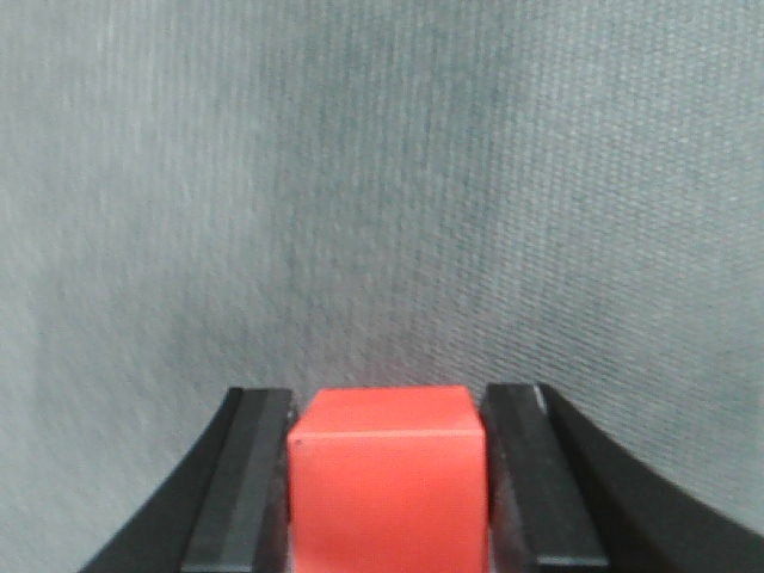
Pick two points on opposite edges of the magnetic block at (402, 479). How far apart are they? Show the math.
True size ≈ 3.2 cm
Opposite edges: (290, 479), (486, 479)
Size in the image = 486 - 290 = 196 px
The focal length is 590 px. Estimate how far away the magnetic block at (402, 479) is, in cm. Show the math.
Depth = focal length · true size / size in the image = 590 · 3.2 / 196 = 9.6 cm
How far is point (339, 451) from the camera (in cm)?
9.6
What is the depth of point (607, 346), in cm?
12.5
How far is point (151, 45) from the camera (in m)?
0.125
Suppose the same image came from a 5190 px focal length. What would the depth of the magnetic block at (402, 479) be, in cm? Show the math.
Depth = focal length · true size / size in the image = 5190 · 3.2 / 196 = 84.7 cm
